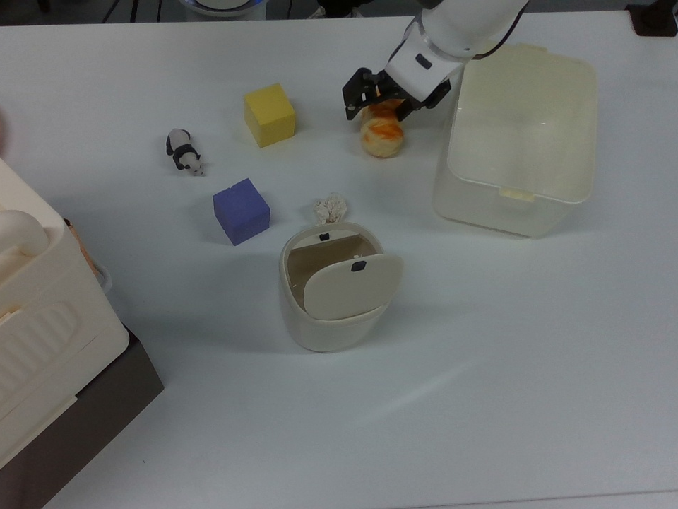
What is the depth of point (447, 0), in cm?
71.0
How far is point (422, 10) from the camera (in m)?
0.764
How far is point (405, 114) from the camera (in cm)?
96.4
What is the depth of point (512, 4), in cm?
68.0
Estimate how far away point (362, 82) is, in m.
0.858
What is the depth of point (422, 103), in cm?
94.3
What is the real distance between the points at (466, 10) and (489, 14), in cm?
2.5
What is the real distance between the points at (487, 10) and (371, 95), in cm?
23.4
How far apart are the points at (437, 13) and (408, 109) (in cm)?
22.9
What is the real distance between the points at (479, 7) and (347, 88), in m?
0.246
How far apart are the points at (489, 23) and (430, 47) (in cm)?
7.8
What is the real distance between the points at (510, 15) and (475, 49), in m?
0.065
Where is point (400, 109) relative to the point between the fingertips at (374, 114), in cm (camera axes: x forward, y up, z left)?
0.5, 0.8, -4.1
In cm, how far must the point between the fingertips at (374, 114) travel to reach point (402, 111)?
4.3
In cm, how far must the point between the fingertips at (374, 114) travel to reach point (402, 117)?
4.3
